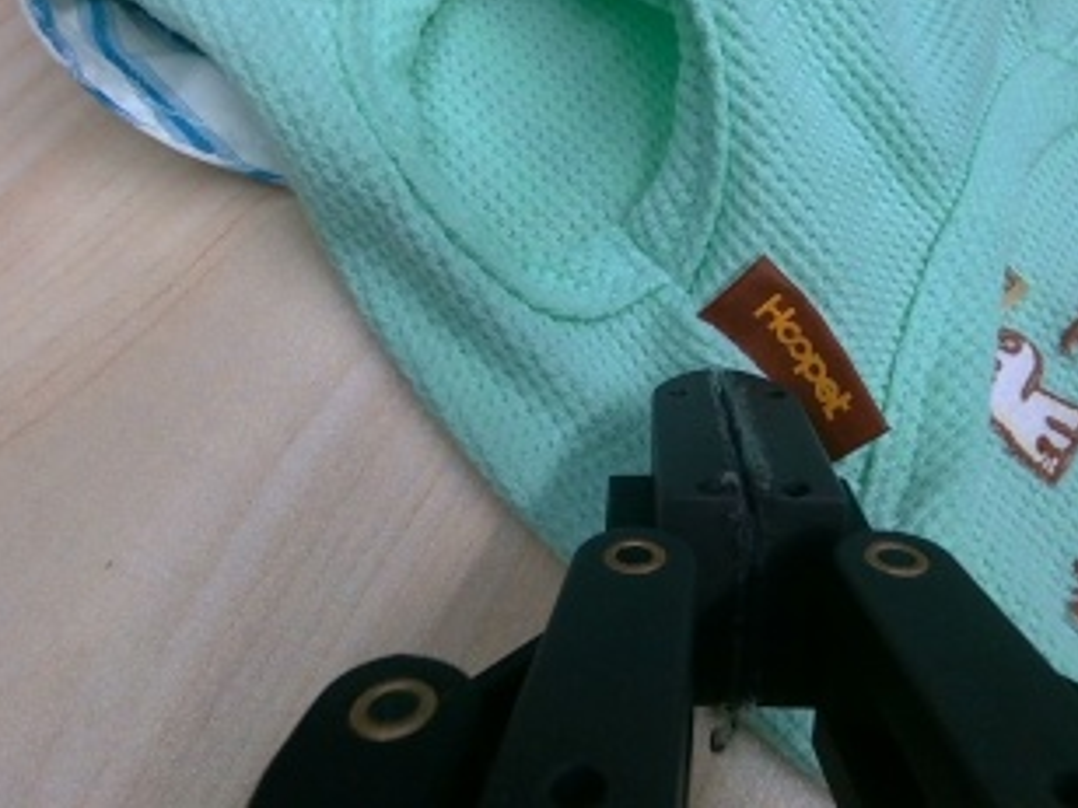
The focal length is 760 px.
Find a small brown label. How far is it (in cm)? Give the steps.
Location: (768, 316)
Edge pixels: (732, 283), (874, 437)
Size in pixels = √((874 − 732)² + (437 − 283)²) = 209 px
Physical size ≈ 2.7 cm
Depth = focal length × physical size / size in pixels = 760 × 2.7 / 209 = 9.8 cm
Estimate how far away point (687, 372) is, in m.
0.098
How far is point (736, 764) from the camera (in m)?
0.086
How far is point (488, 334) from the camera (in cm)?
11.6
